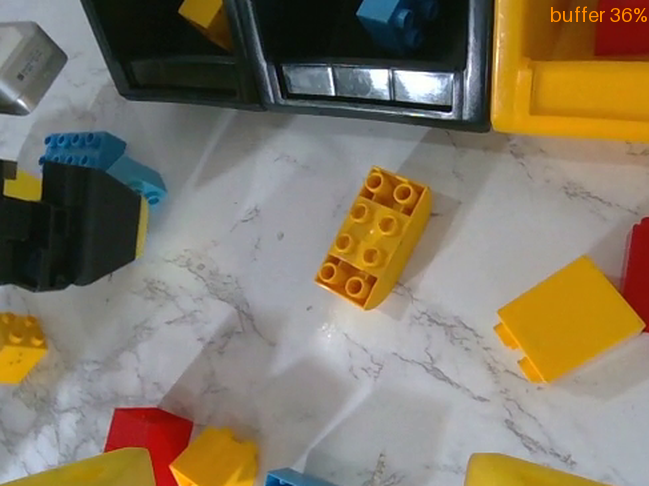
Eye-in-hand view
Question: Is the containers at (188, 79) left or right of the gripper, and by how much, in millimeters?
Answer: left: 72 mm

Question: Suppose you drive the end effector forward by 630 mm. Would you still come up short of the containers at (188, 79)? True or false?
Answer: false

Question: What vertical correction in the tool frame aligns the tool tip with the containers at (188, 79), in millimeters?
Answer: up: 49 mm

